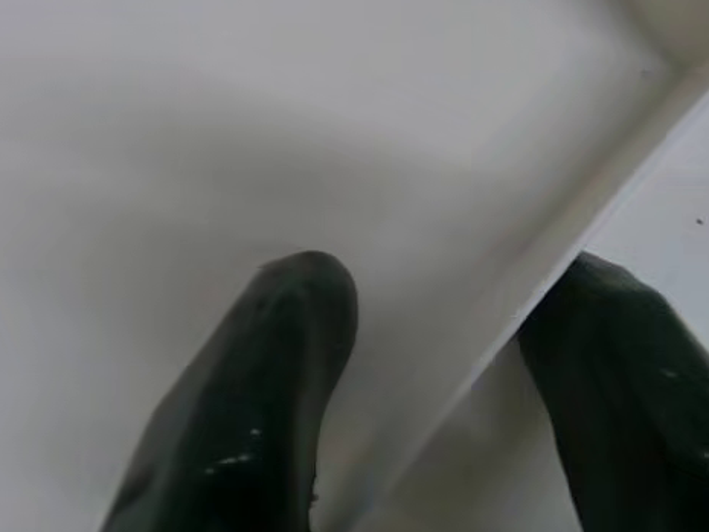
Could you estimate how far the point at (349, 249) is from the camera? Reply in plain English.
From the lens, the point at (349, 249) is about 112 millimeters away.
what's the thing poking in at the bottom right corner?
It's one of the gripper's own fingers, partly behind the wall's edge.
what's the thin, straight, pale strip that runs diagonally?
top edge of a thin wall
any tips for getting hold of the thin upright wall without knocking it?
Keep one finger on each side of it and close slowly so both touch at about the same time.
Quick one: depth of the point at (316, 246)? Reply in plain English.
Measured from the camera, the point at (316, 246) is 114 millimeters away.
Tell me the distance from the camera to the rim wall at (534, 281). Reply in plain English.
The scene depth at the rim wall at (534, 281) is 91 millimeters.
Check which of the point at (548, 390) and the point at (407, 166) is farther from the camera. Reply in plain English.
Of the point at (548, 390) and the point at (407, 166), the one farther from the camera is the point at (407, 166).
